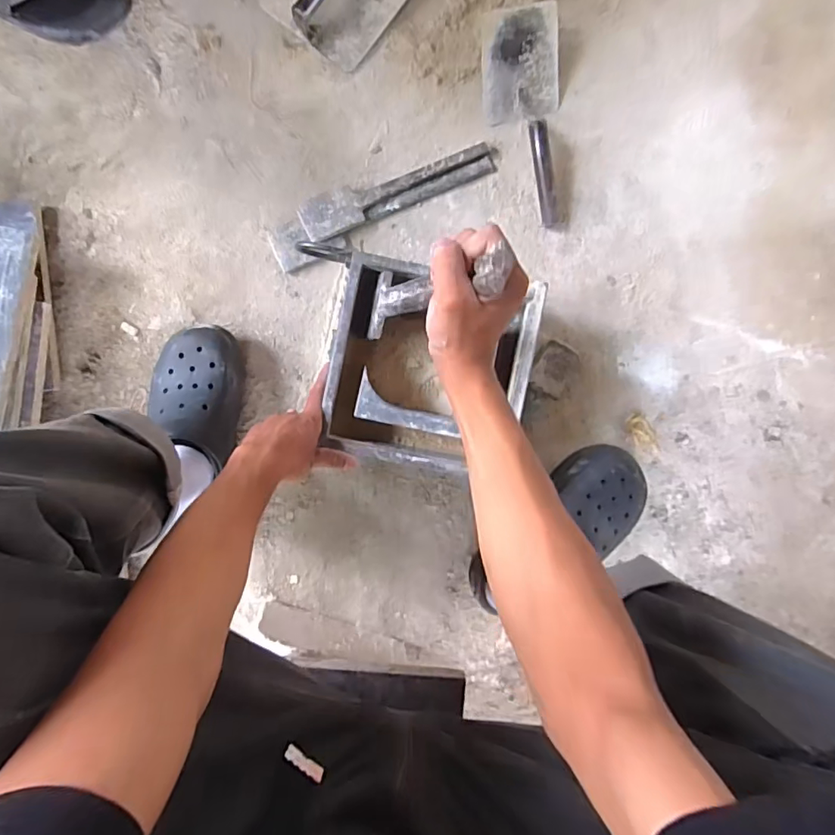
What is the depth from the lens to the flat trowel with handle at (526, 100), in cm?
70.7
